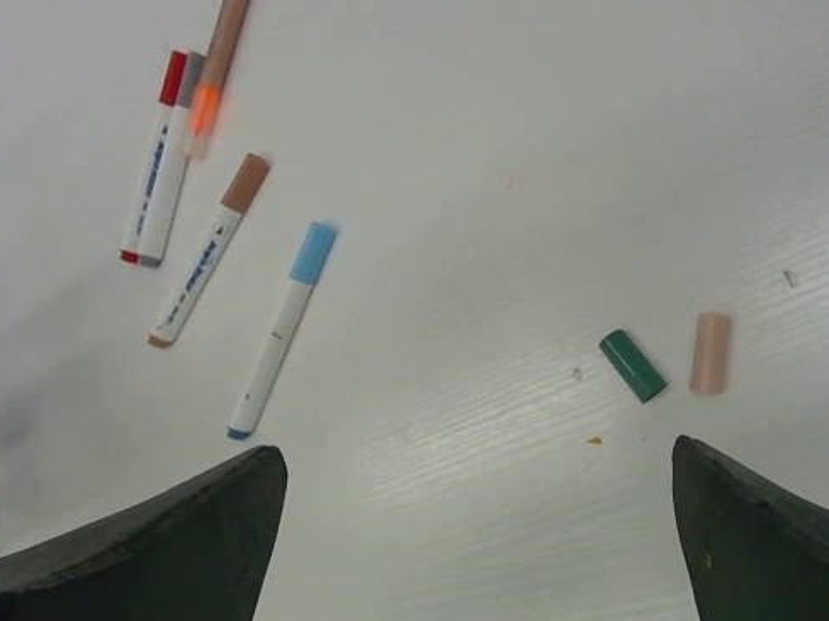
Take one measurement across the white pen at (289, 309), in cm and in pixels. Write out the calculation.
Actual size ≈ 12.3 cm
Edges: (235, 438), (326, 224)
Size in the image = √((326 − 235)² + (438 − 224)²) = 233 px
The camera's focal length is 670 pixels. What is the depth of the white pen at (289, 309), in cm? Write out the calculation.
Depth = focal length × actual size ÷ size in the image = 670 × 12.3 ÷ 233 = 35.4 cm
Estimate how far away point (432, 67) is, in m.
0.317
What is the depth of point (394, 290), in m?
0.322
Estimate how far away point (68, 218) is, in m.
0.416
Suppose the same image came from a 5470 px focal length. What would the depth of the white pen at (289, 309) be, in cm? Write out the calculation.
Depth = focal length × actual size ÷ size in the image = 5470 × 12.3 ÷ 233 = 288.8 cm
